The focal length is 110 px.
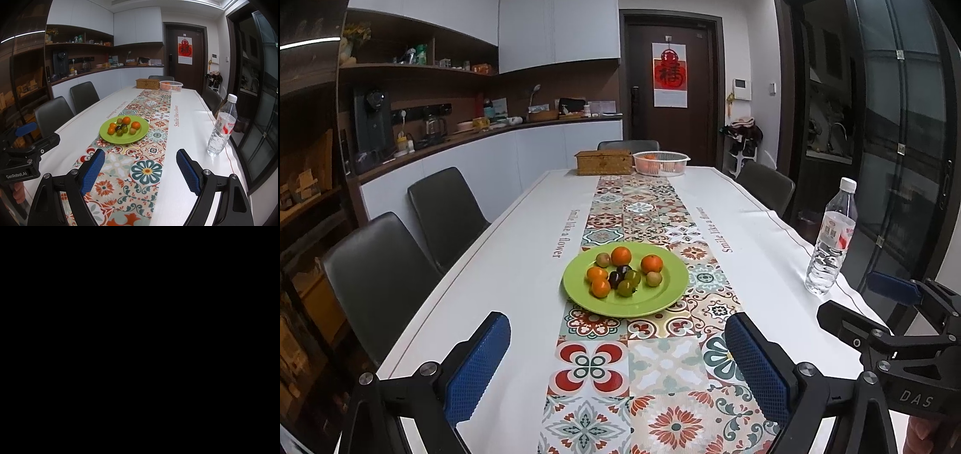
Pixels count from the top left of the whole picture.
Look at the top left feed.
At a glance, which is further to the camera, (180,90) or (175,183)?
(180,90)

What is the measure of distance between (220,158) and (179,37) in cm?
253.8

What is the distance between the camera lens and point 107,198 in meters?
0.212

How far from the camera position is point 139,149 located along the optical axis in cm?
37.5

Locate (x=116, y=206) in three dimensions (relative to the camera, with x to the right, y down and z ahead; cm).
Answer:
(-5.9, 21.2, 19.2)

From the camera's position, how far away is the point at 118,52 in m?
2.125

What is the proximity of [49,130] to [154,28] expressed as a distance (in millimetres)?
2237

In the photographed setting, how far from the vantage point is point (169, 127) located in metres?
0.493

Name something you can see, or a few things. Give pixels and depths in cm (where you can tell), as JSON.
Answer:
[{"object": "dark plum", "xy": [118, 127], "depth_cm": 45.3}, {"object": "water bottle", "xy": [222, 127]}, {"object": "green plate", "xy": [137, 137], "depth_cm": 40.8}]

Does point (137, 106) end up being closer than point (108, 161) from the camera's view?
No

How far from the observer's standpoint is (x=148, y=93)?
981mm

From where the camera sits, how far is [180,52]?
195.3cm

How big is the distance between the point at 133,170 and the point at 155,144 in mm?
139

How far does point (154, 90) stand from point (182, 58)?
5.223 feet

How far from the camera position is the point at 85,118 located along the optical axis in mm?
595

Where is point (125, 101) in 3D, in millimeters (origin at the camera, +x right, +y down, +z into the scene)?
(-115, -142, 819)

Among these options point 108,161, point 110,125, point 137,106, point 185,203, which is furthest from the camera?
point 137,106

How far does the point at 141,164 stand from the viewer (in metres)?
0.314
